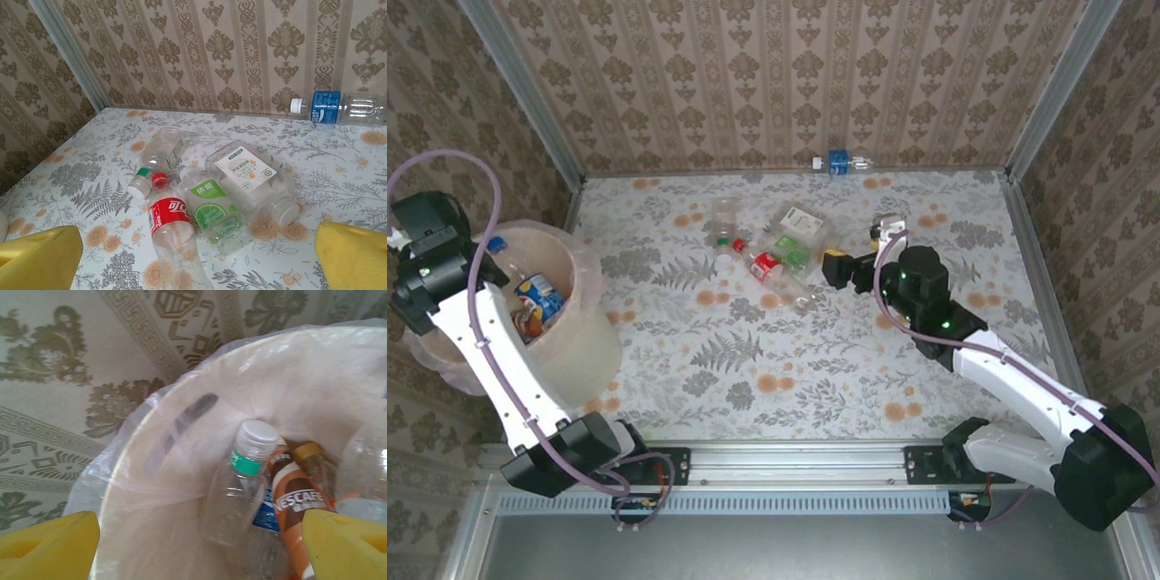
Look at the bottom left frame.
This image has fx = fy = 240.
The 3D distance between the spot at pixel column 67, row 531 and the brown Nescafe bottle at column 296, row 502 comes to 22.1 cm.
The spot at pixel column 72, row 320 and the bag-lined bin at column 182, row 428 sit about 11.5 cm from each other.
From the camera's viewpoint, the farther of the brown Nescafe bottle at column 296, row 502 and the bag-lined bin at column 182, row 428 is the brown Nescafe bottle.
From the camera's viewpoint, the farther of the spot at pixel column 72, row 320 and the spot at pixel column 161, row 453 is the spot at pixel column 161, row 453.
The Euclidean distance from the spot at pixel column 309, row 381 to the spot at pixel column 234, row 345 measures 7.3 cm.
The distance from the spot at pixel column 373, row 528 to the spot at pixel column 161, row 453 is 14.8 cm.
